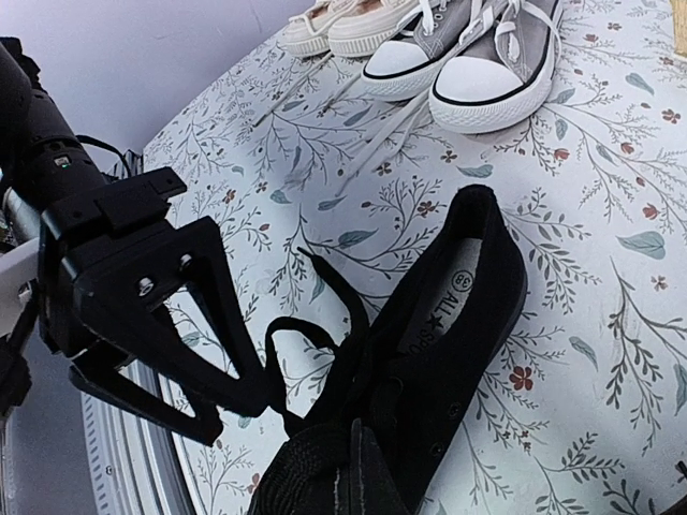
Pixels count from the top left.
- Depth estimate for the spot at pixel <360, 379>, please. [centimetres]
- 16.3 cm
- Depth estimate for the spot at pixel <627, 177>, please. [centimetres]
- 19.4 cm
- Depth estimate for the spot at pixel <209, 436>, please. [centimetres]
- 15.3 cm
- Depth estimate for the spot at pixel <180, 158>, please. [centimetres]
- 49.4 cm
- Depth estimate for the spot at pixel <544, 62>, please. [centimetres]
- 23.8 cm
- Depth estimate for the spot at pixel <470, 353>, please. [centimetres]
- 15.1 cm
